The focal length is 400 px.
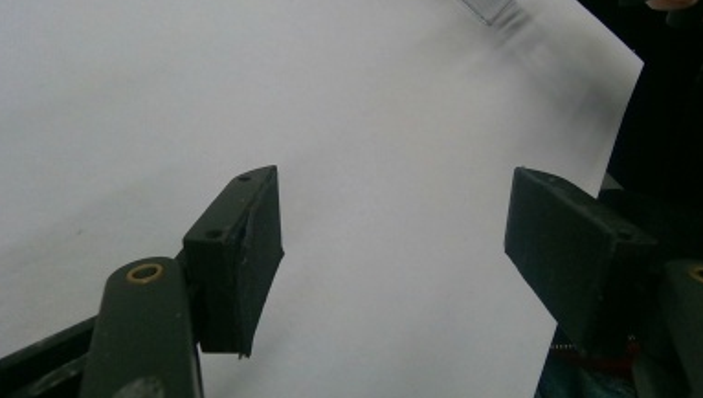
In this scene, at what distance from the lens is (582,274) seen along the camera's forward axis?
7.8 centimetres

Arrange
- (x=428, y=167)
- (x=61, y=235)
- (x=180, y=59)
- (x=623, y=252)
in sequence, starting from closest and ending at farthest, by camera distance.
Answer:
(x=623, y=252)
(x=61, y=235)
(x=180, y=59)
(x=428, y=167)

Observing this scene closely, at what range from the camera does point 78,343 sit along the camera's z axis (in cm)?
6.1

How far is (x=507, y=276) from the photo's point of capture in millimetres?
219

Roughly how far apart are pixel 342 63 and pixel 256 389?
0.605 feet

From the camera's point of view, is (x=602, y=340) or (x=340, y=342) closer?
(x=602, y=340)

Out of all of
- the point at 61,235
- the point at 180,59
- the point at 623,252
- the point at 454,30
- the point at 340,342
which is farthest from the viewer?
the point at 454,30

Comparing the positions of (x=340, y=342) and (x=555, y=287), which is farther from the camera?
(x=340, y=342)

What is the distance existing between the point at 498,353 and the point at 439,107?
0.507ft

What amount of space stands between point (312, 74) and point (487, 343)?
170 millimetres

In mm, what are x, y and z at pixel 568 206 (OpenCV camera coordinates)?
(46, 2, 83)

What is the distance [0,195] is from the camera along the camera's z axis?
0.136 m

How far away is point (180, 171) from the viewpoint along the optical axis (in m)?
0.167

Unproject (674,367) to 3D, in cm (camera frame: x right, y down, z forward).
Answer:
(5.2, 2.7, 6.4)

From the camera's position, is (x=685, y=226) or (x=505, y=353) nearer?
(x=505, y=353)

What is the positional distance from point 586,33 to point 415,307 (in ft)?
1.416

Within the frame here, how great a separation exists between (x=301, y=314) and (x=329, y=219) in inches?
1.84

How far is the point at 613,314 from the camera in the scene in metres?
0.074

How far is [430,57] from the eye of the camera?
0.287 meters

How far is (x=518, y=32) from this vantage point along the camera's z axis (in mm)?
374

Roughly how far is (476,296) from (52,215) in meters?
0.186

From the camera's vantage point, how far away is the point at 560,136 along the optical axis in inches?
12.44

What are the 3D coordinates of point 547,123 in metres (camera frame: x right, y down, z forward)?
(0.158, -0.061, 0.316)
